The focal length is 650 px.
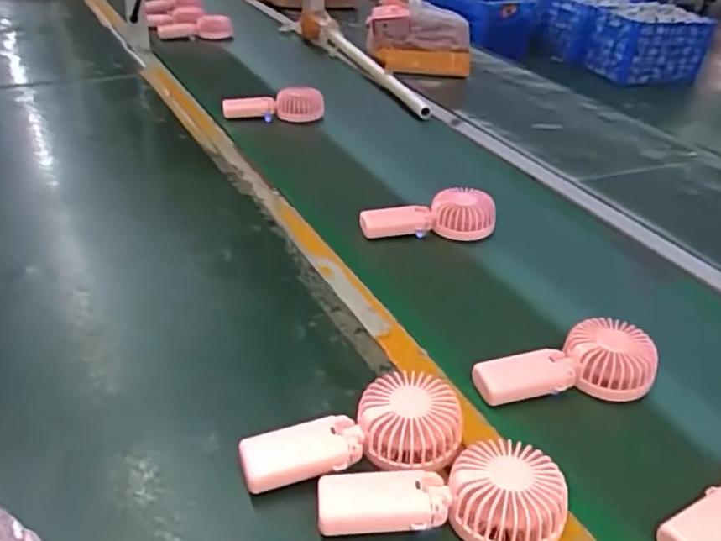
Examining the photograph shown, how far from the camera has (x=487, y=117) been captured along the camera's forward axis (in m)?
1.279

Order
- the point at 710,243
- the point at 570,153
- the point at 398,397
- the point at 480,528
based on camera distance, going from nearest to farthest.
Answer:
the point at 480,528, the point at 398,397, the point at 710,243, the point at 570,153

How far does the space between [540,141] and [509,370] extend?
2.254ft

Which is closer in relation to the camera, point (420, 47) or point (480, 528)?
point (480, 528)

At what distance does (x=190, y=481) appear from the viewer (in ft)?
1.694

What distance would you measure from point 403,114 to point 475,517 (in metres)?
0.944

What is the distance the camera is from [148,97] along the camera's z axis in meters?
1.204

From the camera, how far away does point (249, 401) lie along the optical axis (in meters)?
0.593

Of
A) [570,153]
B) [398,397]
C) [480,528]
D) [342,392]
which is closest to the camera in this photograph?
[480,528]

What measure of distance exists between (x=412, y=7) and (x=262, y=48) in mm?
481

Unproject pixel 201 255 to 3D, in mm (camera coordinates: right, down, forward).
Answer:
(-185, -17, 761)

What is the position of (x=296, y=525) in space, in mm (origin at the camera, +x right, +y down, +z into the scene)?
(-48, 190, 489)

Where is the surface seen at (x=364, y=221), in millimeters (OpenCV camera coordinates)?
(5, -64, 857)

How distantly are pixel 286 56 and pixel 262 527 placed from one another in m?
1.379

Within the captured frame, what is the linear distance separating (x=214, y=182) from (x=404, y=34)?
0.665 metres

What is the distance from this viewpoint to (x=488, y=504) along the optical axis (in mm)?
476

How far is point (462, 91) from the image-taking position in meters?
1.402

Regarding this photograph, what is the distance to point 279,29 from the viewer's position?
1691 mm

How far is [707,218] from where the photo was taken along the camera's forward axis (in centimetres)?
99.6

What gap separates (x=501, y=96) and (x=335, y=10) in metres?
0.696

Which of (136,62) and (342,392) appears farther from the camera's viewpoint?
(136,62)

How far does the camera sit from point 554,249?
0.885 m

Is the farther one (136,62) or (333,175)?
(136,62)
